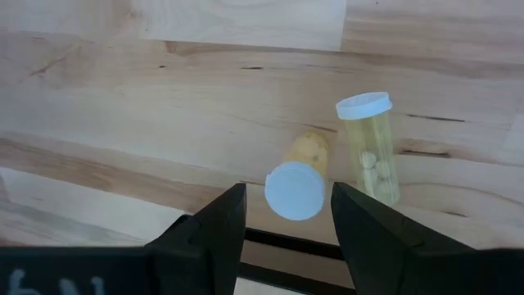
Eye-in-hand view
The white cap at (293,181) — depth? Maybe 11.6cm.
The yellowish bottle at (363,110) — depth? Maybe 13.5cm.
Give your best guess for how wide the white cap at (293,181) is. It measures about 2.6cm.
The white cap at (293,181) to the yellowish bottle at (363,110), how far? Best guess: 5.4cm.
